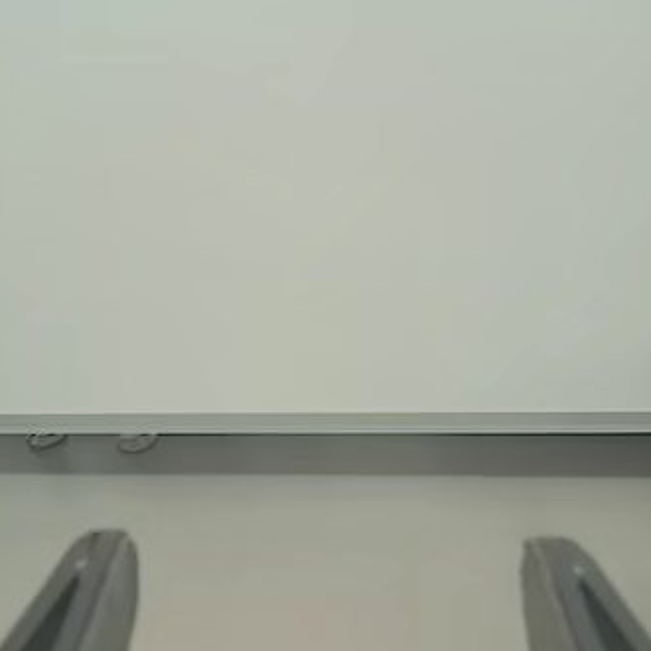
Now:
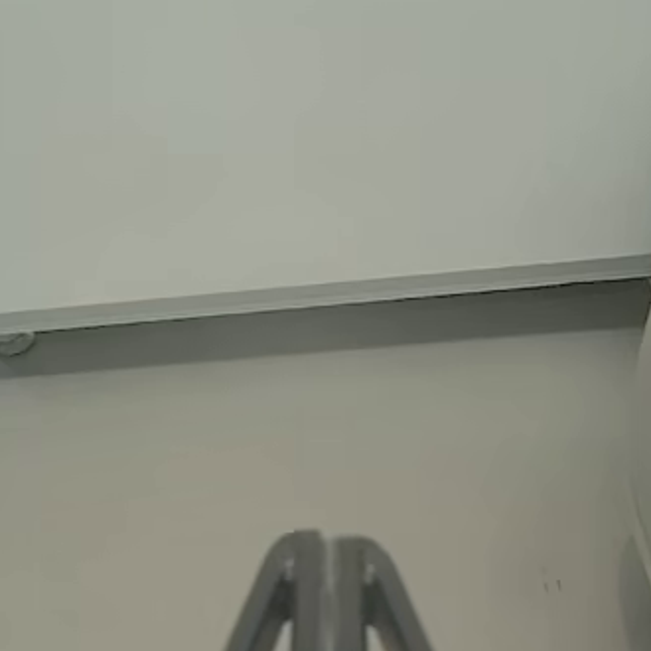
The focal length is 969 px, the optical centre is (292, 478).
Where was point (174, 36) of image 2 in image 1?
[327, 179]
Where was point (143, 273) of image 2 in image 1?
[269, 389]
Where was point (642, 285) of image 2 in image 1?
out of view
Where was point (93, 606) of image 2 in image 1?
out of view
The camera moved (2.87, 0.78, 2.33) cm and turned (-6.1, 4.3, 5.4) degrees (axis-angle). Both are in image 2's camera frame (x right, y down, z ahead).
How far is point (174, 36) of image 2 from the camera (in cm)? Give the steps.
Same point in image 1: (327, 179)
Lens distortion: small
With the camera's turn undone = (327, 179) rotated by (6.1, -4.3, -5.4) degrees = (220, 63)
Disparity in x = 220 − 174 = 46 px
Pixels from centre = 220 − 292 = -72 px
Depth = (focal length × move right − pixels from centre × move ahead) / disparity = (969 × 2.87 − (-72) × 2.33) / 46 = (2781.03 − (-167.76)) / 46 = 2948.79 / 46 = 64.1 cm
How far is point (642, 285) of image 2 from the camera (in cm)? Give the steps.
Same point in image 1: out of view, so can't triangulate
Depth by eye ≈ 84.2 cm
